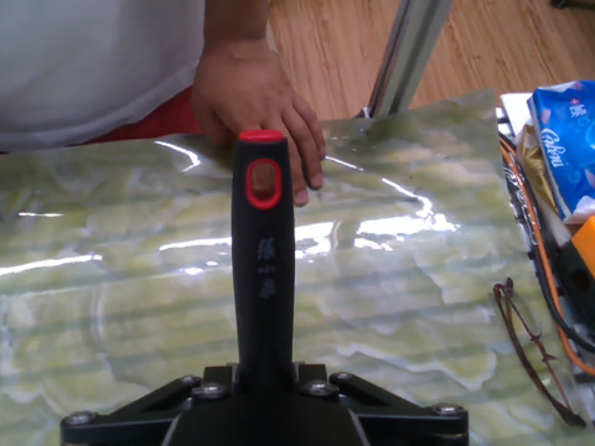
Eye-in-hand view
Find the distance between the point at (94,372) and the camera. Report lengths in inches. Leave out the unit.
18.8
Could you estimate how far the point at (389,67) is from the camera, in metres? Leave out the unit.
0.505
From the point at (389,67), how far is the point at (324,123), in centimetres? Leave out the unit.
10.8
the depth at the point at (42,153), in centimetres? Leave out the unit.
55.9
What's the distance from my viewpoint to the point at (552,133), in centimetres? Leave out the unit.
54.6
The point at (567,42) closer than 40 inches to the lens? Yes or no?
No.
